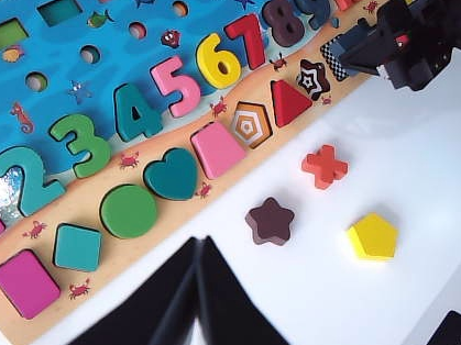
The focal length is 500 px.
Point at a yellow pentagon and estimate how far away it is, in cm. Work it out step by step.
Position in the image: (373, 234)
Edge pixels: (349, 236), (396, 236)
Size in the image = 396 − 349 = 47 px
Physical size ≈ 3.6 cm
Depth = focal length × physical size ÷ size in the image = 500 × 3.6 ÷ 47 = 38.3 cm
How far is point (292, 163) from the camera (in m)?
0.381
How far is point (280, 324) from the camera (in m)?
0.339
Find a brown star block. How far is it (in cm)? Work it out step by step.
Position in the image: (270, 220)
Edge pixels: (259, 206), (284, 243)
Size in the image = √((284 − 259)² + (243 − 206)²) = 45 px
Physical size ≈ 3.1 cm
Depth = focal length × physical size ÷ size in the image = 500 × 3.1 ÷ 45 = 34.4 cm
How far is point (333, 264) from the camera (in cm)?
36.5
